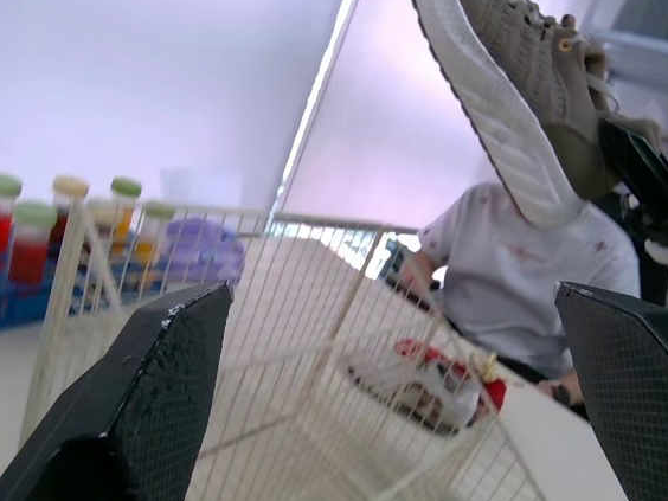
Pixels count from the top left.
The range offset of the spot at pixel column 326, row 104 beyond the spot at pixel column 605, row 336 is 1059 mm.
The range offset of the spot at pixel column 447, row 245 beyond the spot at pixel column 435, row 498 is 765 mm.
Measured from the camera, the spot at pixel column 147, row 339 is 69 mm away.
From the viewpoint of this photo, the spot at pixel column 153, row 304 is 79 mm away.
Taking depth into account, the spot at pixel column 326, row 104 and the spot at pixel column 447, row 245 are 461 mm apart.
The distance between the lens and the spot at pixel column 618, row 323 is 76 mm.
